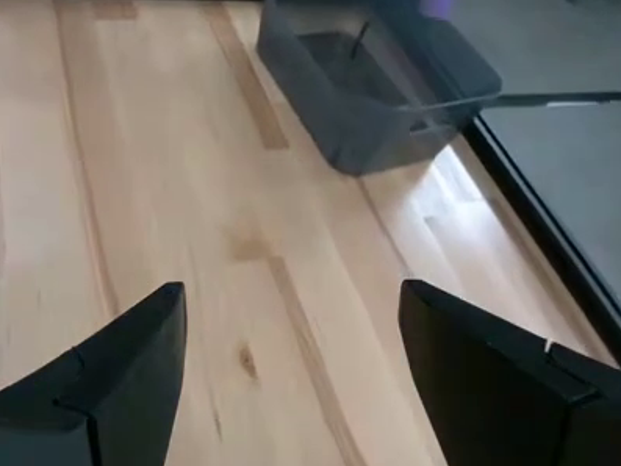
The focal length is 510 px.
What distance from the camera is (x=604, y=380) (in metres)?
0.069

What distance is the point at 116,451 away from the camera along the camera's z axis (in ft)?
0.208

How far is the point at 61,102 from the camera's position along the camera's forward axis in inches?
14.68

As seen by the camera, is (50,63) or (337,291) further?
(50,63)

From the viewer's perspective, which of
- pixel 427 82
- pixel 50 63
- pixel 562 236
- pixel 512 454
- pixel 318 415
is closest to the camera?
pixel 512 454

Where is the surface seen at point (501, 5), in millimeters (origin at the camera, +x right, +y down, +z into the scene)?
(957, -1151, 2645)

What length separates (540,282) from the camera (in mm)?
429

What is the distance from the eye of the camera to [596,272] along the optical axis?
1.424ft

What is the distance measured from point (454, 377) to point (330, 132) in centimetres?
33.8

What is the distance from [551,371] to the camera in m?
0.071

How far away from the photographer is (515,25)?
2.563m

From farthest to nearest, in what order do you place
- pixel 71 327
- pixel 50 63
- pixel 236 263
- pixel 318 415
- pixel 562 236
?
pixel 562 236
pixel 50 63
pixel 236 263
pixel 318 415
pixel 71 327

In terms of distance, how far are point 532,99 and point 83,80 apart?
2.176m

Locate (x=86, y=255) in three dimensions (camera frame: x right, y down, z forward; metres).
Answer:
(-0.142, 0.014, 0.312)

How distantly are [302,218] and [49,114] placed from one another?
0.206 meters

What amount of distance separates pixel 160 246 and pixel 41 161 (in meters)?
0.106

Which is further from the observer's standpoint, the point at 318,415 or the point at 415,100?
the point at 415,100

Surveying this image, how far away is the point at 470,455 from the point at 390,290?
0.962ft

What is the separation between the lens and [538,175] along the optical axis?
1.927 m

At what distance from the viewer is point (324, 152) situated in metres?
0.427

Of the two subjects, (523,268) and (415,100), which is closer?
(523,268)

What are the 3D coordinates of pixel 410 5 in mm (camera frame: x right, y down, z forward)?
(93, -213, 483)

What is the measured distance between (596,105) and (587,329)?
225.9 cm
